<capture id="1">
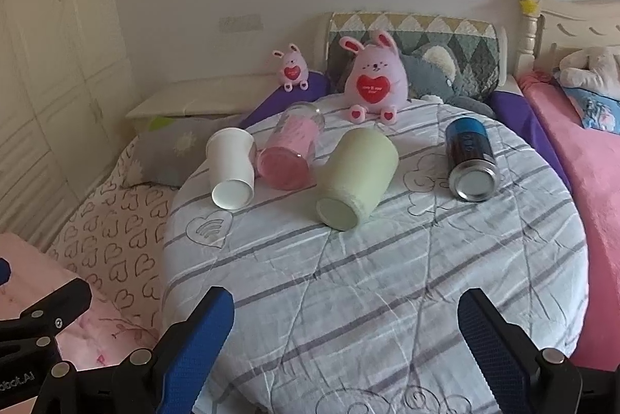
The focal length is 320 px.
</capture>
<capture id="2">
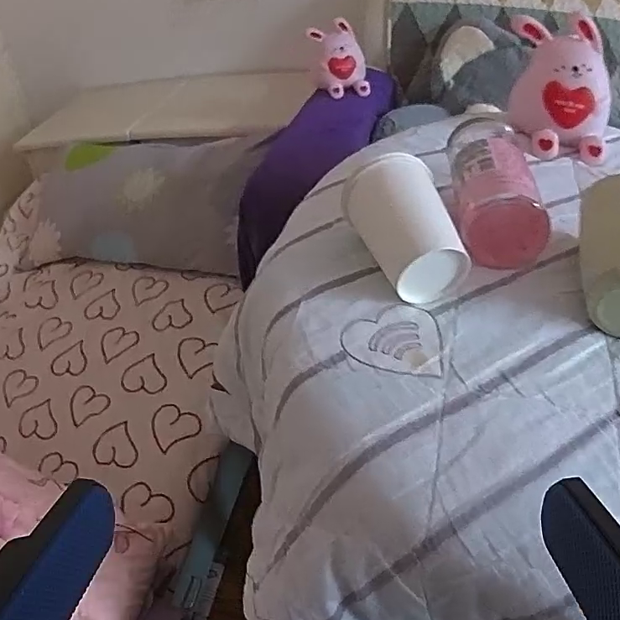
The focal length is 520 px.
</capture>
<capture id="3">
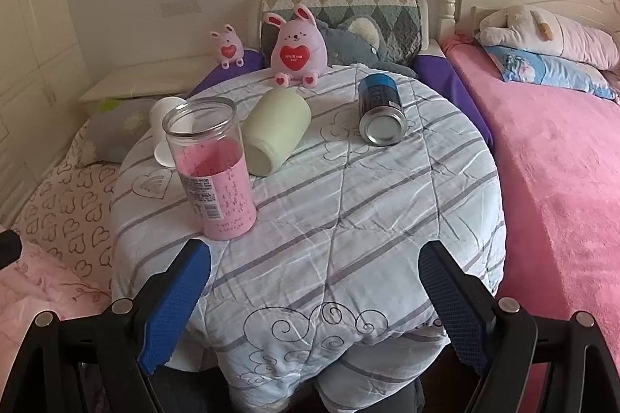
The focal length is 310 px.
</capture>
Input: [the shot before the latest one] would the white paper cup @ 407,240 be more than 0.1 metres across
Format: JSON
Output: {"result": false}
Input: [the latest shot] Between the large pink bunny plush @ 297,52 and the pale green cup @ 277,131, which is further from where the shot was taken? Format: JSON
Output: {"result": "large pink bunny plush"}
